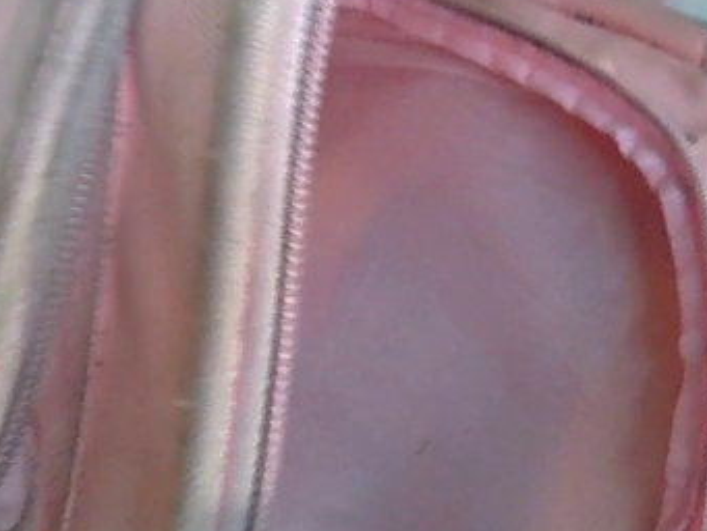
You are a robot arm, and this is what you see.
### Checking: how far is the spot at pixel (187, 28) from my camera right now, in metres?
Around 0.101 m.

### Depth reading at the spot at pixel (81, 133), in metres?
Around 0.105 m.

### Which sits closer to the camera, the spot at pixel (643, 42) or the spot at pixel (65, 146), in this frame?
The spot at pixel (65, 146).

